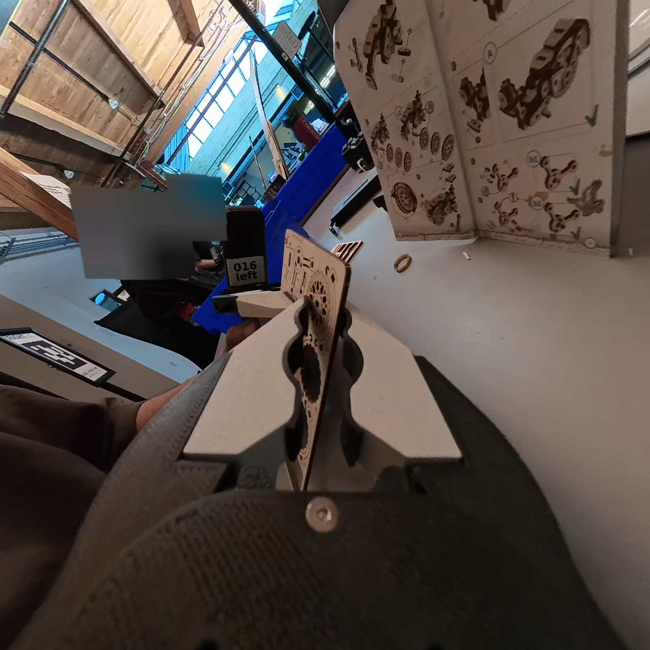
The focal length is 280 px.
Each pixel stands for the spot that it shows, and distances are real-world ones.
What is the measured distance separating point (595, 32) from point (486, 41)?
5.0 centimetres

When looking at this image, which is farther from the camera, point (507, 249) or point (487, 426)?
point (507, 249)

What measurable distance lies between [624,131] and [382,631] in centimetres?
17.1

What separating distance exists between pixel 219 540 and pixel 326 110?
1807mm

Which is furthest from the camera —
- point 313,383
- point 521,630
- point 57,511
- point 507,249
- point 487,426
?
point 57,511

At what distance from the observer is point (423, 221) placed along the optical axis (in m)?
0.23

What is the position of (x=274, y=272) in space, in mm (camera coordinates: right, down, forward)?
(-100, -104, 537)

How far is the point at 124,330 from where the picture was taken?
118.5cm

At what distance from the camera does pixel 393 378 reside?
8.5 centimetres

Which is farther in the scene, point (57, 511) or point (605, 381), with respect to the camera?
point (57, 511)

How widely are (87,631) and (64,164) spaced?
627.2cm

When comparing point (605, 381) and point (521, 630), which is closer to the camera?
point (521, 630)

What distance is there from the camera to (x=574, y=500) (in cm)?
9.3

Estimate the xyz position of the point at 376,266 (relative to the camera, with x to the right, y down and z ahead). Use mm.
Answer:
(57, -68, 311)

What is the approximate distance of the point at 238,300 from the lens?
0.20 m

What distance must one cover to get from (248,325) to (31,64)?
4.10 m

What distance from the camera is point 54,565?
0.23 m

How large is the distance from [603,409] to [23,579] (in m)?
0.38

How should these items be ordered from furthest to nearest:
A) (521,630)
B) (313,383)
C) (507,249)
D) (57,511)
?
(57,511)
(507,249)
(313,383)
(521,630)

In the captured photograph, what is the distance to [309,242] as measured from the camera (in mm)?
149

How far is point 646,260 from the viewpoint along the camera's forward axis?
117 mm

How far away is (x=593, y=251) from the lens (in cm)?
13.4

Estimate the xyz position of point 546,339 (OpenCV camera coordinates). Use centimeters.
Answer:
(10.3, 0.6, 12.9)
